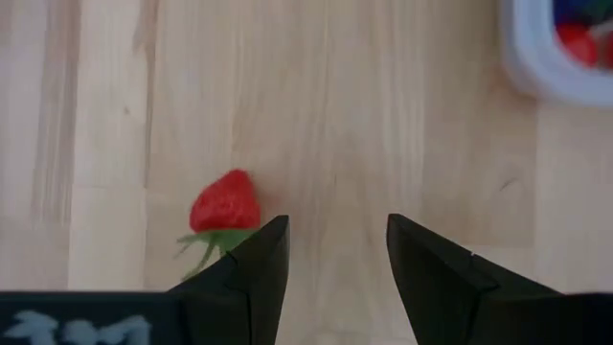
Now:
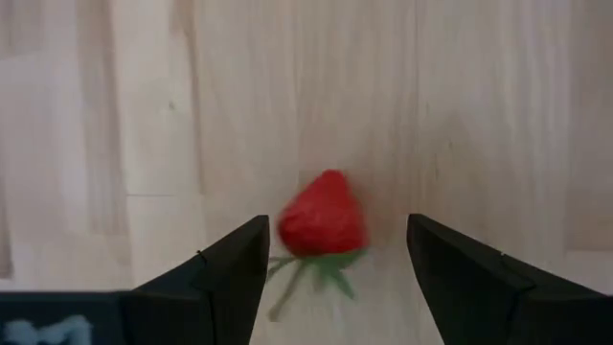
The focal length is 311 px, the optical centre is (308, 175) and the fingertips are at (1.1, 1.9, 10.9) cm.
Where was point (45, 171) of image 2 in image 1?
out of view
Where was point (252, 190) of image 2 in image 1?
[189, 186]
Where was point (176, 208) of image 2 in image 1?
[119, 199]
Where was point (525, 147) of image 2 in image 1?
[394, 162]
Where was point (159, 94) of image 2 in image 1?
[116, 100]
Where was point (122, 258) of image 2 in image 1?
[60, 244]
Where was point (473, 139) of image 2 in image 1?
[361, 154]
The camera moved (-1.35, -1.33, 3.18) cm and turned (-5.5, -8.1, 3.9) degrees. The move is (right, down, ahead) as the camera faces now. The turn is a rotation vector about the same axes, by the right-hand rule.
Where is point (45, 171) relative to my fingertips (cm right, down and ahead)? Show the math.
Match in image 1: out of view, so can't triangulate
Depth ≈ 16.9 cm
Right of the camera ≈ -14.5 cm
Down from the camera ≈ -0.2 cm
From the fingertips = (right, down, depth) − fingertips = (-14.5, -0.2, 16.9) − (1.1, 1.9, 10.9) = (-15.6, -2.1, 6.0) cm
Would closing now pinch that exact spot? no
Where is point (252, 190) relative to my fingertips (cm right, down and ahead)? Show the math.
Match in image 1: (189, 186)
Lens distortion: small
With the camera's turn undone = (189, 186) rotated by (5.5, 8.1, -3.9) degrees = (237, 163)
Parallax in y = 163 − 190 = -27 px
Pixels from centre = 163 − 175 = -12 px
Depth = (focal length × move down − pixels from centre × move ahead) / parallax = (311 × (-1.33) − (-12) × 3.18) / (-27) = (-413.63 − (-38.16)) / (-27) = -375.47 / (-27) = 13.9 cm
Right of the camera = (x − centre x) × depth / focal length = (252 − 308) × 13.9 / 311 = -2.5 cm
Down from the camera = (y − centre y) × depth / focal length = (190 − 175) × 13.9 / 311 = 0.7 cm
From the fingertips = (right, down, depth) − fingertips = (-2.5, 0.7, 13.9) − (1.1, 1.9, 10.9) = (-3.6, -1.2, 3.0) cm
Would closing now pinch that exact spot? no
